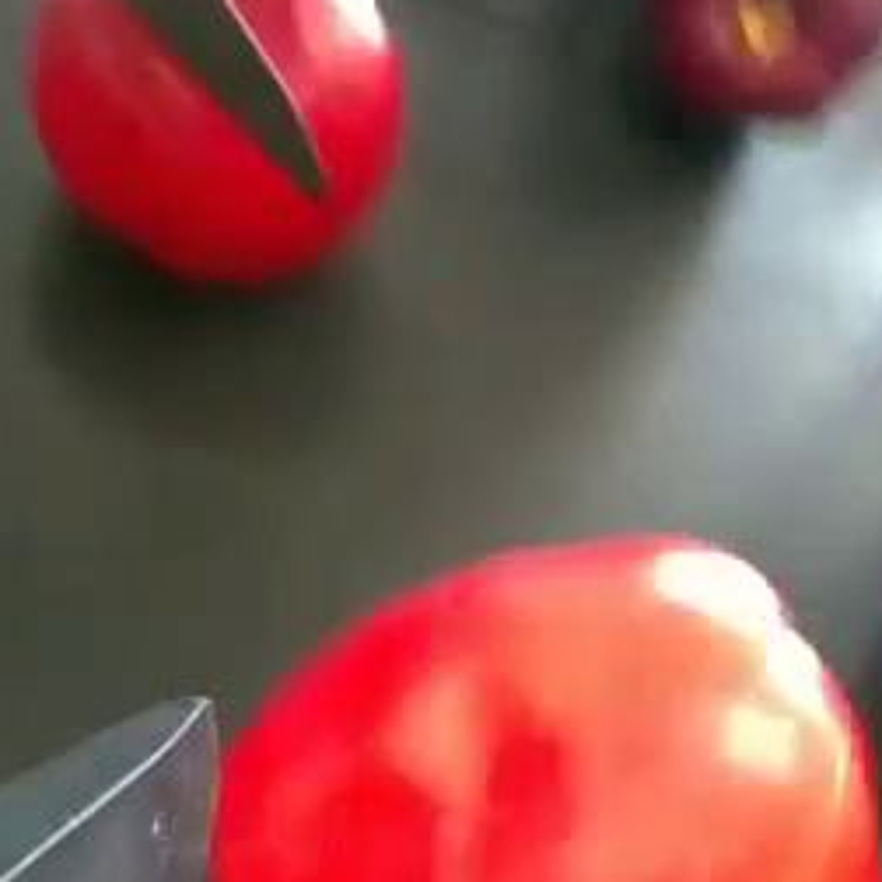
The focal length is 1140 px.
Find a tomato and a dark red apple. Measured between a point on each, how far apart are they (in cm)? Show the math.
Tomato: at (173, 176), depth ~ 20.0 cm
Dark red apple: at (764, 43), depth ~ 26.4 cm
Gap in the image plane ~ 12.9 cm
Depth gap = 26.4 - 20.0 = 6.4 cm
Straight-line distance = sqrt(gap in the image plane**2 + depth gap**2) = sqrt(12.9**2 + 6.4**2) = 14.4 cm
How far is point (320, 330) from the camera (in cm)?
24.1
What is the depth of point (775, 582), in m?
0.247
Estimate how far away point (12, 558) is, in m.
0.196
